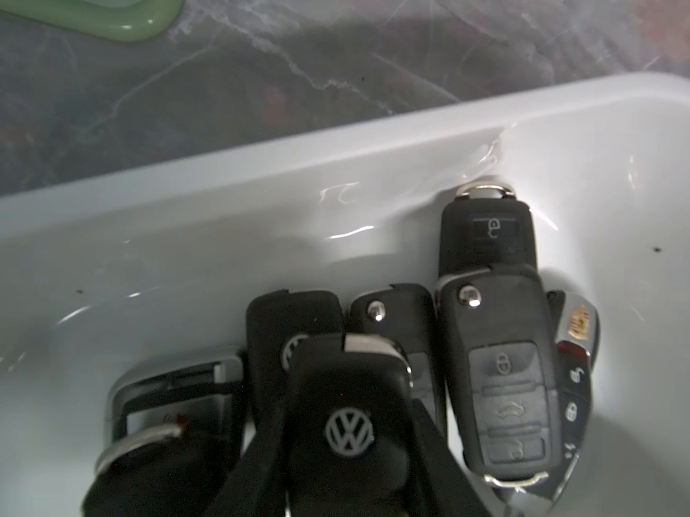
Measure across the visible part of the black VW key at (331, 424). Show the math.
Physical size ~ 2.9 cm
Edges: (287, 424), (411, 424)
Size in pixels = 411 - 287 = 124 px
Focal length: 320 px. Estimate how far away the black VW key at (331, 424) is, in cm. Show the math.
Depth = focal length * physical size / size in pixels = 320 * 2.9 / 124 = 7.5 cm
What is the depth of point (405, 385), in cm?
7.3
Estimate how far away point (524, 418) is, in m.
0.096
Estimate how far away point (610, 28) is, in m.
0.157
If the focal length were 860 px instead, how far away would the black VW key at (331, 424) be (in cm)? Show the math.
Depth = focal length * physical size / size in pixels = 860 * 2.9 / 124 = 20.1 cm
